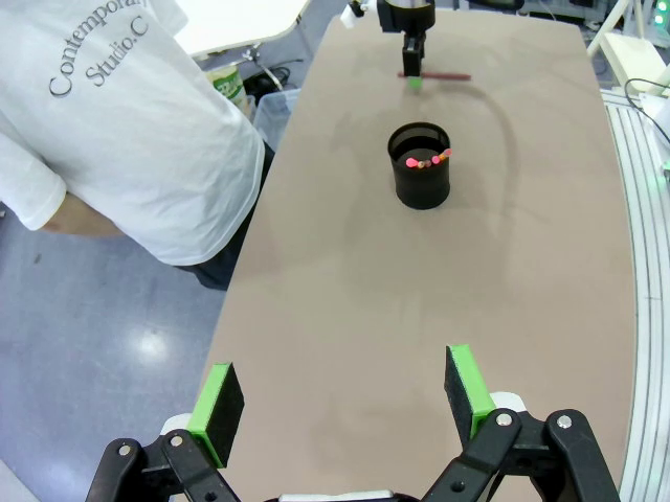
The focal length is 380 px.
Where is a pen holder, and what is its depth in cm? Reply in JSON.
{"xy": [422, 188], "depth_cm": 50.3}
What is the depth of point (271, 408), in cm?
48.2
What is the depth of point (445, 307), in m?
0.483
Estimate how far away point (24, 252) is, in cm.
230.9
